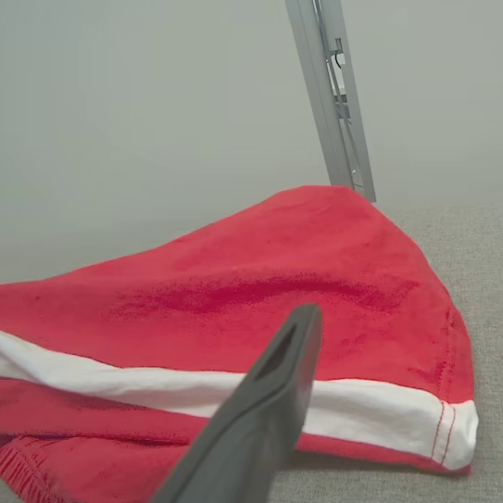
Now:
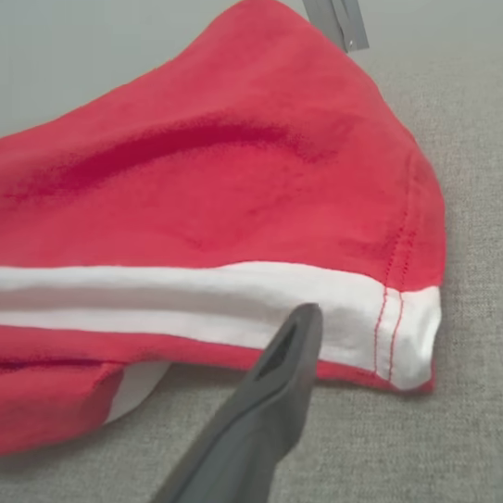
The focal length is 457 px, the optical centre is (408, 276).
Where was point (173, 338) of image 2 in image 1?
hidden
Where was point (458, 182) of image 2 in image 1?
hidden
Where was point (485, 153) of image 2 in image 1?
[465, 305]
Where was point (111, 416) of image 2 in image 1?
hidden
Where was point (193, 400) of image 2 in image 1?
hidden
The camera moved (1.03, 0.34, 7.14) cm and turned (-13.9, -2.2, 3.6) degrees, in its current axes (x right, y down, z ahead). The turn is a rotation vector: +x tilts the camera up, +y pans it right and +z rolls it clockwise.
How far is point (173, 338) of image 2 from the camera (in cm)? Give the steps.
Match in image 1: hidden, so can't triangulate
Estimated depth ≈ 13.9 cm
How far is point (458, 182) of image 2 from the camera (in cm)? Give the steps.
Match in image 1: hidden, so can't triangulate
Estimated depth ≈ 19.9 cm
